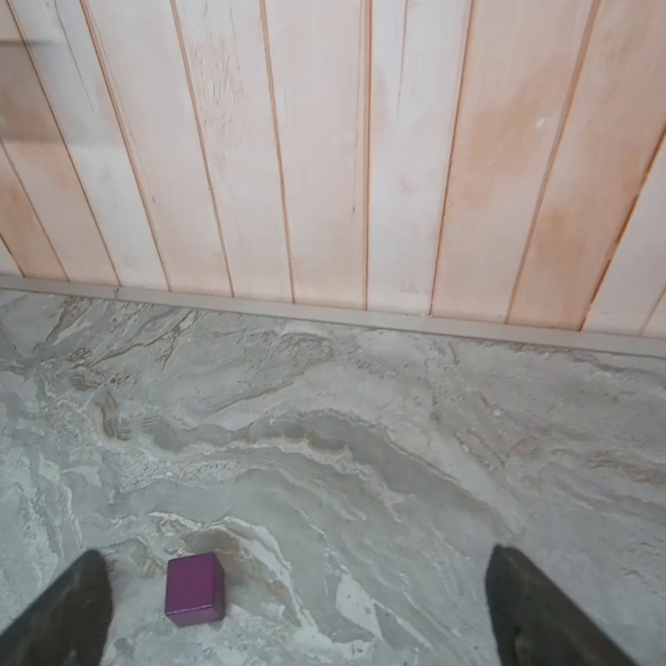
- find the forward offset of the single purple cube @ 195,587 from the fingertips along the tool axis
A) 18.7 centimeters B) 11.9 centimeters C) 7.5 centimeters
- B
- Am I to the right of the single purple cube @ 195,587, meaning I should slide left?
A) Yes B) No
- A
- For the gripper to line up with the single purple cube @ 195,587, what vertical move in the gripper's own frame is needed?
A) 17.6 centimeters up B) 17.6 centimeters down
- B
